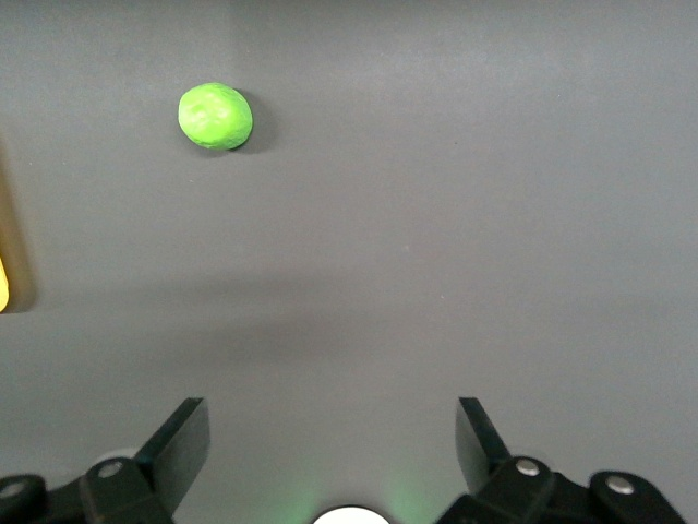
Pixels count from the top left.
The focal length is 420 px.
Operator: Looking at this photo, would you say pixel <478, 63> is nearer to the camera than pixel <331, 444>? Answer yes or no.
Robot: Yes.
Operator: Give the depth of pixel <56, 349> relative to the camera. Use centimeters.
Robot: 60.3 cm.
Operator: Can you tell how far pixel <423, 452> is from the camera? Use centimeters.
Robot: 64.3 cm.
Operator: Give the 3D distance separating pixel <328, 275> and pixel <331, 444>. Use centimeters.
Robot: 26.9 cm.
Operator: distance camera pixel <531, 294>
Use centimeters.
Robot: 57.4 cm.
